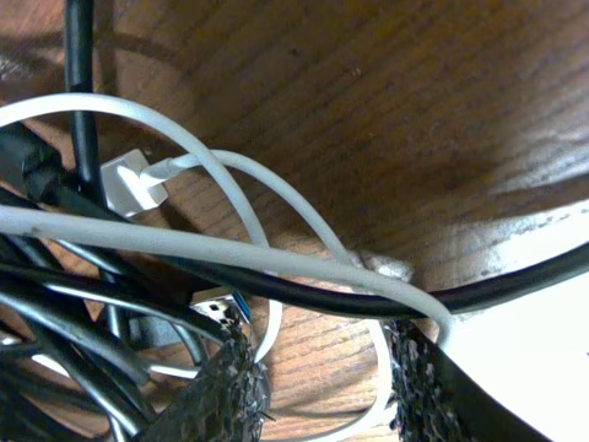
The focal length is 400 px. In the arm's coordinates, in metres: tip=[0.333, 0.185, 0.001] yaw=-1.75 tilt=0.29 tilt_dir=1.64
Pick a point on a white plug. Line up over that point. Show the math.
White plug: pixel (135, 197)
Spot straight below the gripper: (327, 326)
Error right in the picture ≈ -0.048 m
Error up in the picture ≈ 0.034 m
Picture right, in the arm's axes = (cos(yaw), sin(yaw)) = (cos(-1.75), sin(-1.75)) = (-0.178, -0.984)
Picture up, in the arm's axes = (-sin(yaw), cos(yaw)) = (0.984, -0.178)
Move = error right × picture right + error up × picture up = -0.048 × (-0.178, -0.984) + 0.034 × (0.984, -0.178) = (0.042, 0.041) m
Target = tip + move = (0.333, 0.185) + (0.042, 0.041) = (0.375, 0.226) m
Length of the move = √(0.042² + 0.041²) = 0.059 m
Lined up before the move (within 0.02 m)? 0.059 ≥ 0.02, so no
